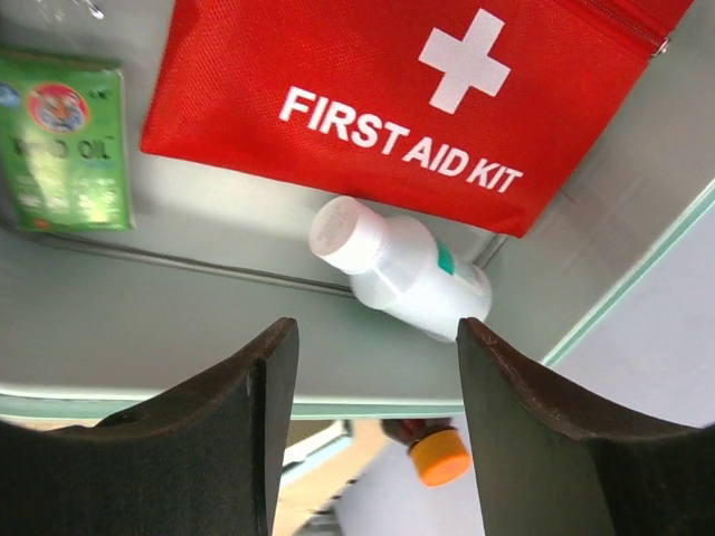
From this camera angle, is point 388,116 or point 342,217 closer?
point 388,116

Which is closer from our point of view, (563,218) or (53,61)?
(53,61)

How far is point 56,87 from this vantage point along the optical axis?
0.144m

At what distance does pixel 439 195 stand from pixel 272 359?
0.424 feet

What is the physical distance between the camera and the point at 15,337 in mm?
150

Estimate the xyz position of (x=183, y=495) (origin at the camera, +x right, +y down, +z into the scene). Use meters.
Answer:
(-0.023, 0.030, 0.064)

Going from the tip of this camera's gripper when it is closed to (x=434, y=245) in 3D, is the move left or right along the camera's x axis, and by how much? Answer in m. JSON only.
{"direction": "right", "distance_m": 0.029}

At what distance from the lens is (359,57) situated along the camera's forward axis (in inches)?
6.52

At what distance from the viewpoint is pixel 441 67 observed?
0.175 meters

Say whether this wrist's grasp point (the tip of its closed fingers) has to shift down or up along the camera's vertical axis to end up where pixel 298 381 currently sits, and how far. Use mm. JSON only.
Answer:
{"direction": "down", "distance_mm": 27}

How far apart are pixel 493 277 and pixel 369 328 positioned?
0.081 metres

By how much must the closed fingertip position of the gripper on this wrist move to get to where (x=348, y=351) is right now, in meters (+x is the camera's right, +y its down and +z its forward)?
(-0.011, 0.021, 0.074)

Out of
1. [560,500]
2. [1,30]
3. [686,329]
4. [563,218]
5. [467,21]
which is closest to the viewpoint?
[560,500]

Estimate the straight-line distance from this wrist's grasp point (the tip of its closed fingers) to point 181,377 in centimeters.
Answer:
7.3

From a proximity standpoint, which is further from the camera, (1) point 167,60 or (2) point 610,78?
(2) point 610,78

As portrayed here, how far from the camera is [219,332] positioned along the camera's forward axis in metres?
0.195

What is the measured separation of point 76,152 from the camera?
0.155 metres

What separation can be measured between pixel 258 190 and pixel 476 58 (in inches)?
3.91

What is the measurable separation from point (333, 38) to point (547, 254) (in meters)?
0.155

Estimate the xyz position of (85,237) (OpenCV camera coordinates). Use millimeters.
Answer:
(-106, -12, 194)

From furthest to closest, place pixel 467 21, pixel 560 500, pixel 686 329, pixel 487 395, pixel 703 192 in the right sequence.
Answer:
pixel 686 329 > pixel 703 192 > pixel 467 21 > pixel 487 395 > pixel 560 500

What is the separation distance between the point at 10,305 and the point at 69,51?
81 millimetres

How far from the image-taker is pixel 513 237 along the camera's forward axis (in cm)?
26.8

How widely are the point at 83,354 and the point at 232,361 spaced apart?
0.080 m

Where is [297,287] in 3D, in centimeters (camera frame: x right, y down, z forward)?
(-2.9, 1.0, 24.3)

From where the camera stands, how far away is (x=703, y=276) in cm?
30.8

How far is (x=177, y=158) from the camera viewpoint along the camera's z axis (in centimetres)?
17.5
